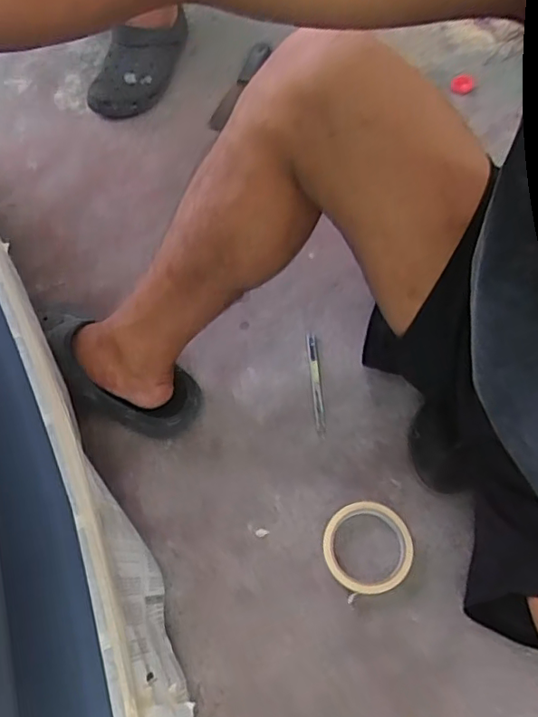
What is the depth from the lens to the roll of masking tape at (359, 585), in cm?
62.5
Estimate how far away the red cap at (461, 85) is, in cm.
92.9
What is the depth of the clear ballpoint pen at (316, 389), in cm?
71.5
